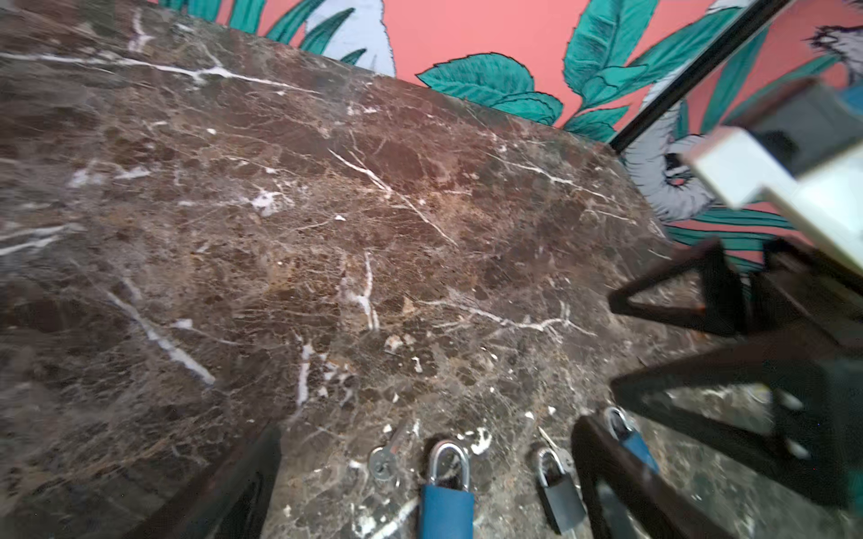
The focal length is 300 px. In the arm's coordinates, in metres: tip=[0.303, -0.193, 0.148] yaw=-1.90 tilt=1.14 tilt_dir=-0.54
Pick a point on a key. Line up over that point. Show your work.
Key: at (382, 459)
Spot straight below the gripper: (333, 467)
Offset right in the image ≈ 0.032 m
Offset up in the image ≈ 0.005 m
Image right, in the arm's axes = (cos(yaw), sin(yaw)) = (cos(-1.90), sin(-1.90)) = (-0.323, -0.946)
Image up, in the arm's axes = (-sin(yaw), cos(yaw)) = (0.946, -0.323)
Move = offset right × image right + offset up × image up = 0.032 × (-0.323, -0.946) + 0.005 × (0.946, -0.323) = (-0.006, -0.032) m
New position = tip + move = (0.303, -0.193) + (-0.006, -0.032) = (0.297, -0.225) m
Length of the move = √((-0.006)² + (-0.032)²) = 0.033 m
Lined up before moving (within 0.02 m)? 0.033 ≥ 0.02, so no
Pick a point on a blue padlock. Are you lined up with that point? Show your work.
Blue padlock: at (447, 504)
Spot straight below the gripper: (333, 467)
Offset right in the image ≈ 0.074 m
Offset up in the image ≈ -0.019 m
Image right, in the arm's axes = (cos(yaw), sin(yaw)) = (cos(-1.90), sin(-1.90)) = (-0.323, -0.946)
Image up, in the arm's axes = (-sin(yaw), cos(yaw)) = (0.946, -0.323)
Move = offset right × image right + offset up × image up = 0.074 × (-0.323, -0.946) + (-0.019) × (0.946, -0.323) = (-0.042, -0.064) m
New position = tip + move = (0.303, -0.193) + (-0.042, -0.064) = (0.261, -0.257) m
Length of the move = √((-0.042)² + (-0.064)²) = 0.077 m
Lined up (within 0.02 m)? 0.077 ≥ 0.02, so no
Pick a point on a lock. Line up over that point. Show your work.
Lock: at (562, 502)
Spot straight below the gripper: (333, 467)
Offset right in the image ≈ 0.174 m
Offset up in the image ≈ -0.020 m
Image right, in the arm's axes = (cos(yaw), sin(yaw)) = (cos(-1.90), sin(-1.90)) = (-0.323, -0.946)
Image up, in the arm's axes = (-sin(yaw), cos(yaw)) = (0.946, -0.323)
Move = offset right × image right + offset up × image up = 0.174 × (-0.323, -0.946) + (-0.020) × (0.946, -0.323) = (-0.075, -0.158) m
New position = tip + move = (0.303, -0.193) + (-0.075, -0.158) = (0.228, -0.351) m
Length of the move = √((-0.075)² + (-0.158)²) = 0.175 m
Lined up before moving (within 0.02 m)? 0.175 ≥ 0.02, so no
